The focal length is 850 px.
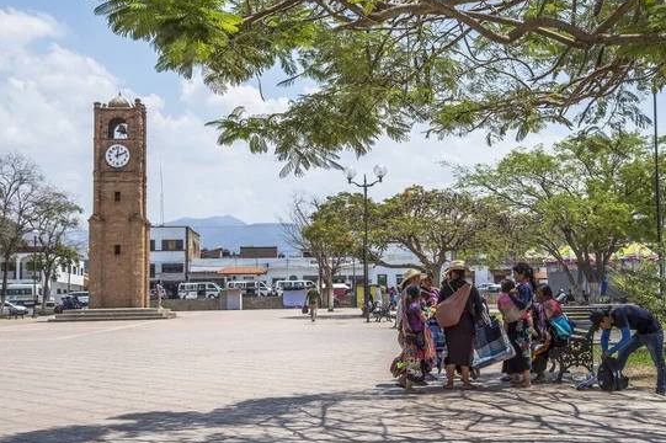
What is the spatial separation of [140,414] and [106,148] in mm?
39136

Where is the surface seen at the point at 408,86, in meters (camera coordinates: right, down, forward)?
(0.92, -1.66, 10.44)

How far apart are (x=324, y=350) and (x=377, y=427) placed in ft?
32.6

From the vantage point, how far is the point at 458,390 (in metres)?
10.4

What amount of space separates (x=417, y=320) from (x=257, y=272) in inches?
2685

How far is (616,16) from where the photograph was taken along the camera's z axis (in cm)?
726

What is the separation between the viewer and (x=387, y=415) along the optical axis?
8410mm

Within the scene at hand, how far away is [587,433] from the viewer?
23.7ft

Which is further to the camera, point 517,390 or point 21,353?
point 21,353

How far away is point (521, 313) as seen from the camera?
10.4 m

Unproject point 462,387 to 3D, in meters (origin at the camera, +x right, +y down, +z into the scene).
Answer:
(1.61, 2.07, 10.60)

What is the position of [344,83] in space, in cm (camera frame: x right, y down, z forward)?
(12, -155, 953)

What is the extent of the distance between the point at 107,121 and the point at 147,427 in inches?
1582

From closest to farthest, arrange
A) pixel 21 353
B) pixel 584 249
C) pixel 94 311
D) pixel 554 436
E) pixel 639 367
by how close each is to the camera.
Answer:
pixel 554 436 → pixel 639 367 → pixel 21 353 → pixel 584 249 → pixel 94 311

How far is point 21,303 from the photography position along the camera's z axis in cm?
6821

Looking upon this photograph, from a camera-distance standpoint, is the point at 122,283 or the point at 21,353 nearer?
the point at 21,353

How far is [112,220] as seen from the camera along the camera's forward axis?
45923 millimetres

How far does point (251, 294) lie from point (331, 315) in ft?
85.1

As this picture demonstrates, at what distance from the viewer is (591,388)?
10380 mm

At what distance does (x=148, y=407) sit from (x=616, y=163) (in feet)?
94.8

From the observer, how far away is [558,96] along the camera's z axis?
1057 cm

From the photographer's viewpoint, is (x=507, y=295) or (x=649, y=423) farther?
(x=507, y=295)

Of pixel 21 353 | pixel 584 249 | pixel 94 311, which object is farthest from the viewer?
pixel 94 311
